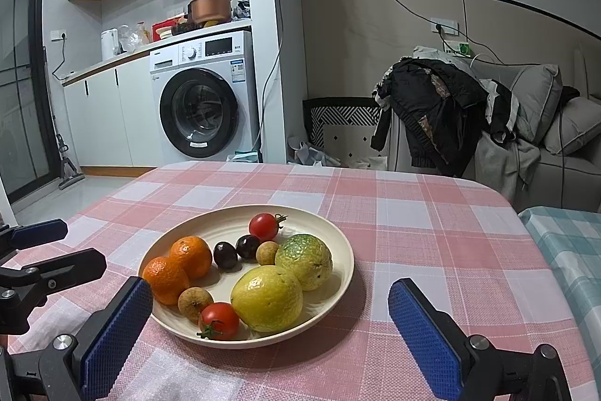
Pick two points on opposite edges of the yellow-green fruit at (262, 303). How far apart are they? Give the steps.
True size: about 5.1 cm
Edge pixels: (244, 322), (292, 274)
Apparent size = sqrt((292 - 244)^2 + (322 - 274)^2) = 68 px
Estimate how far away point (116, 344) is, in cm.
6.1
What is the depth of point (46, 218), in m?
1.67
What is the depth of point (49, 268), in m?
0.13
